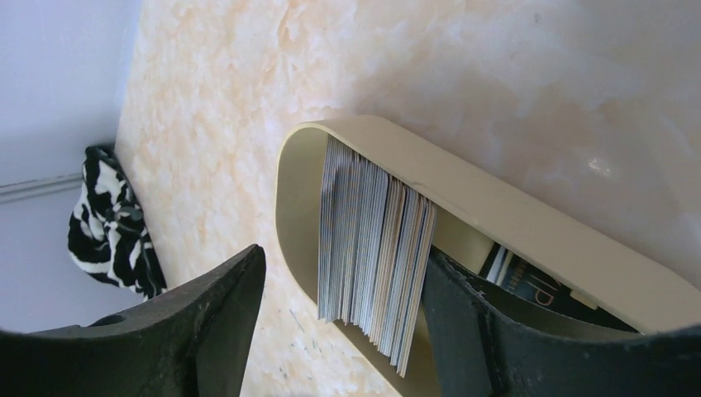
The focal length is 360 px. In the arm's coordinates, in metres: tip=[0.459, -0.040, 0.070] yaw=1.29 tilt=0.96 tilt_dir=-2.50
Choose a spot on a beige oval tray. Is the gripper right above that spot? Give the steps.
Beige oval tray: pixel (619, 279)
Where the gripper would land: (355, 244)
Offset right in the image ≈ 0.088 m
Offset up in the image ≈ 0.017 m, after correcting for the viewing angle (in raw pixels, the point is below the landing spot)
Image right, in the arm's axes = (cos(yaw), sin(yaw)) = (cos(1.29), sin(1.29)) = (0.277, 0.961)
Image up, in the arm's axes = (-sin(yaw), cos(yaw)) = (-0.961, 0.277)
Move = offset right · image right + offset up · image up = 0.088 · (0.277, 0.961) + 0.017 · (-0.961, 0.277) = (0.008, 0.089) m
New position = tip + move = (0.459, -0.040) + (0.008, 0.089) = (0.467, 0.049) m
Distance to move = √(0.008² + 0.089²) = 0.089 m
Lined up (within 0.02 m)? 0.089 ≥ 0.02, so no
